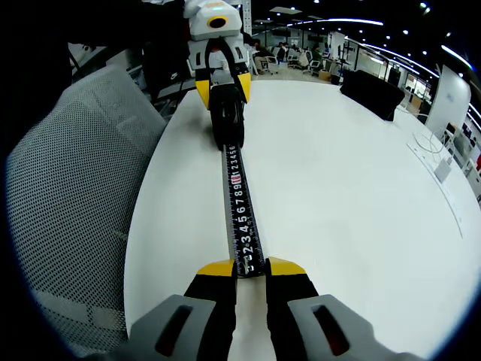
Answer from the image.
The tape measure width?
Approximately 2.6 cm
